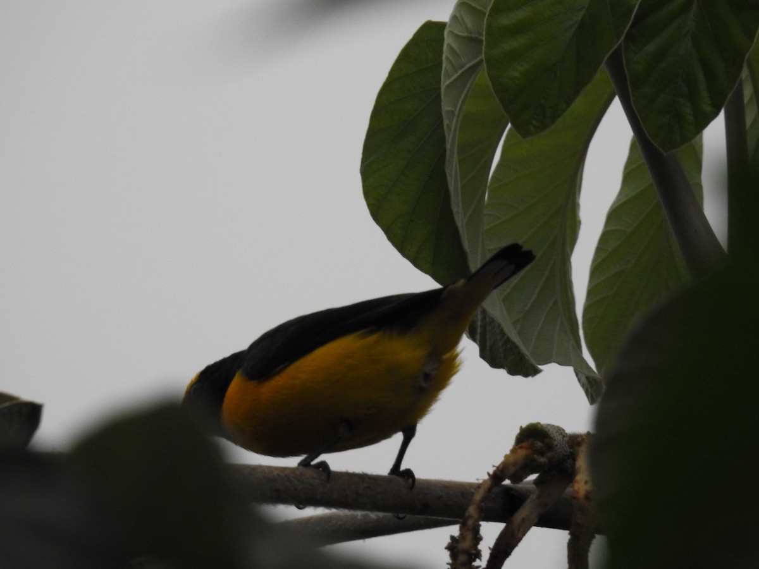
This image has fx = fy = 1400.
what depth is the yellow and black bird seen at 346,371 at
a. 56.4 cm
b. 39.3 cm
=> b
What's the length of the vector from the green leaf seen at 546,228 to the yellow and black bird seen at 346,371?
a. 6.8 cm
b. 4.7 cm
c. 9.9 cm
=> a
